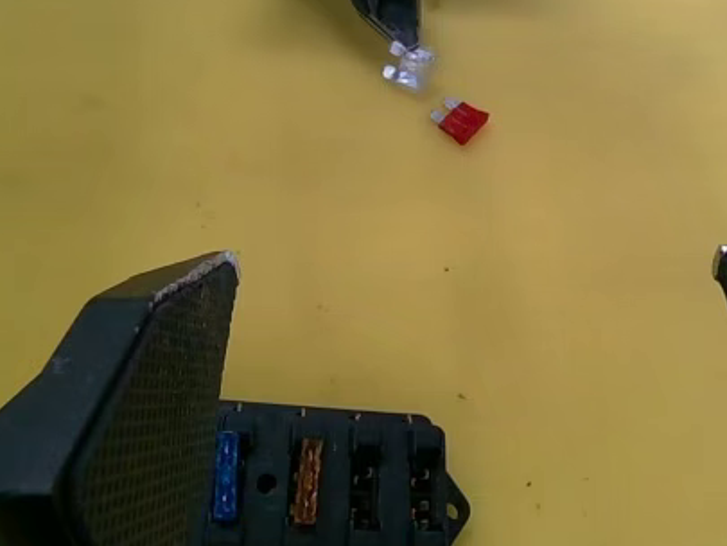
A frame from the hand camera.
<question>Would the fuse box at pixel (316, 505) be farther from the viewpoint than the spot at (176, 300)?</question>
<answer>Yes.</answer>
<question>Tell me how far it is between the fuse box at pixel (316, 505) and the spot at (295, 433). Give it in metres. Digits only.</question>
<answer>0.017</answer>
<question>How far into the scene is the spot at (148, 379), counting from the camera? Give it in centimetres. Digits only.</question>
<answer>7.3</answer>
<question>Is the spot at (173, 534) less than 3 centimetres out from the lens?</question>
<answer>No.</answer>
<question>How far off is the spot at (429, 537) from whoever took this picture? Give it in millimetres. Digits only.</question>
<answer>172</answer>
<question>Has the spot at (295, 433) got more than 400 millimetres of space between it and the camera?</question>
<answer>No.</answer>
